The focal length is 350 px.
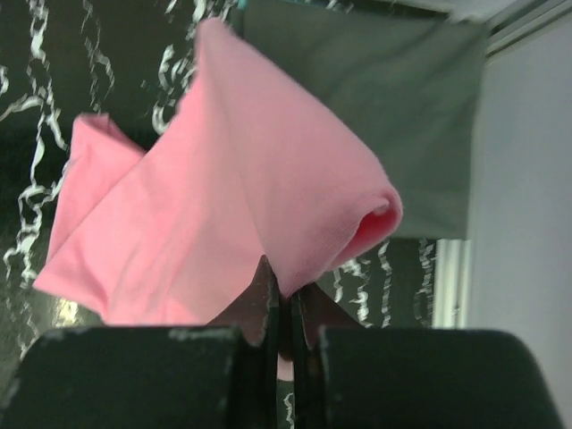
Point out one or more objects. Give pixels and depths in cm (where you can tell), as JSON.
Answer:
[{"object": "pink shirt", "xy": [223, 206]}, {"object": "grey shirt", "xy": [402, 117], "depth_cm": 32.1}]

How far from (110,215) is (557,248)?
1.226 ft

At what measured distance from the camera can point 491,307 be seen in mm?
360

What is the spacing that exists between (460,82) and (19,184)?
1.332 feet

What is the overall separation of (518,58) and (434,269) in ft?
0.732

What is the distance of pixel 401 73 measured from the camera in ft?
1.041

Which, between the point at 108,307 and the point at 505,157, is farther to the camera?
the point at 505,157

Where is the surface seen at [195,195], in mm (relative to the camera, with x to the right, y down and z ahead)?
(-71, -17, 264)

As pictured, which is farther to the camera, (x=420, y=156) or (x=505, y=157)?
(x=505, y=157)

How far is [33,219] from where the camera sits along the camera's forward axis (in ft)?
0.981

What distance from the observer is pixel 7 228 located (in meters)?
0.296

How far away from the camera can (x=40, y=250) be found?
0.987 feet

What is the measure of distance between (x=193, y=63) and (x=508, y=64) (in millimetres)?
309

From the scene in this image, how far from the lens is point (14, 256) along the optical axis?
0.976 ft

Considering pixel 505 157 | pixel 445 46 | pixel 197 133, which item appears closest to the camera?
pixel 197 133

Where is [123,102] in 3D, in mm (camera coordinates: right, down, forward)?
(-147, -103, 307)

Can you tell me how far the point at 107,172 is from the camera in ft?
0.964

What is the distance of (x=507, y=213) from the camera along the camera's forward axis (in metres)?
0.344
